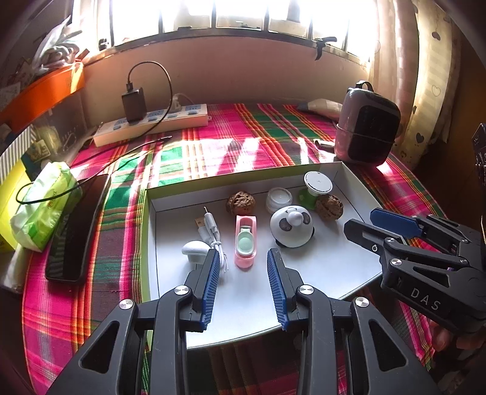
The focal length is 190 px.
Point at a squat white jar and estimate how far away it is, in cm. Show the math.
Location: (278, 199)
Edges: (265, 204), (290, 192)
Span in pixels = sqrt((290 - 265)^2 + (204 - 192)^2) = 28 px
Physical span ≈ 3.0 cm
Distance = focal length * physical span / span in pixels = 190 * 3.0 / 28 = 20.4 cm
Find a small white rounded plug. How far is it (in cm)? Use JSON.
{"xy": [194, 249], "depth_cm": 14.0}
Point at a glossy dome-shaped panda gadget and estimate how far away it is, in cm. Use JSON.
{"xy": [292, 226], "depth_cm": 16.7}
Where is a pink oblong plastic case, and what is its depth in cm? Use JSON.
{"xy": [245, 242], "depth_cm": 14.9}
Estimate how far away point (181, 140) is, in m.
0.29
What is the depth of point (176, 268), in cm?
15.1
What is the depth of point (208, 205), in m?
0.20
